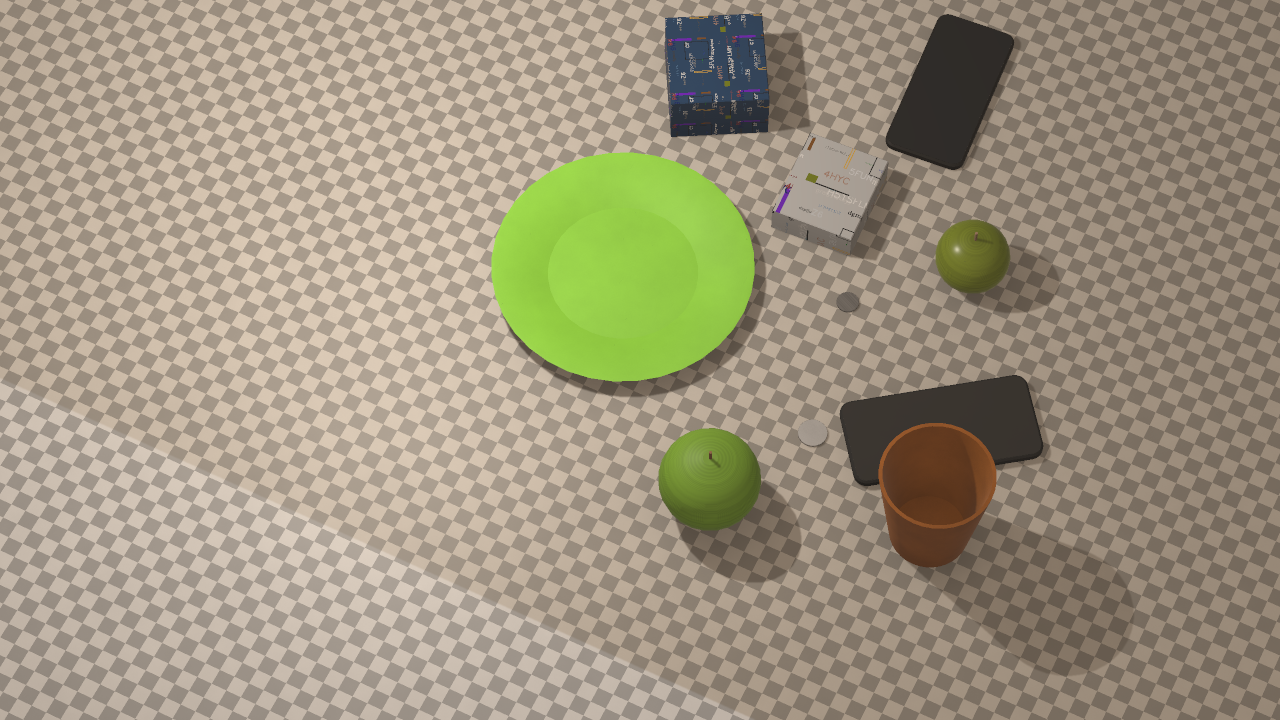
dist the coin at [847, 302] to the box at [716, 75] (cm)? Tell me briefly.

I get 22 cm.

What distance separates the plate at [623, 266] from the camera (cm)? Tell me briefly.

The depth is 298 cm.

the depth at the coin at [847, 302] (cm)? Tell me briefly.

It's 297 cm away.

